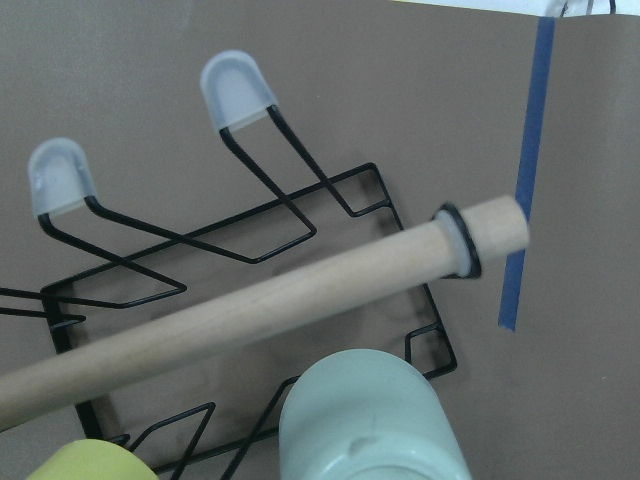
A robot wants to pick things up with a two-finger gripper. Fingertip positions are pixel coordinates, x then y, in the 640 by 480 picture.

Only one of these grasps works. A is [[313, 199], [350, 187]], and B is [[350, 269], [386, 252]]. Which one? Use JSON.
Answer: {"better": "A", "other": "misses"}

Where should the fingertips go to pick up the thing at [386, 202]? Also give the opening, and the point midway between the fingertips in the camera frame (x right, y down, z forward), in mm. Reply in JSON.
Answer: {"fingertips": [[303, 190], [358, 184]], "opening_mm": 29, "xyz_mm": [6, -29, 245]}

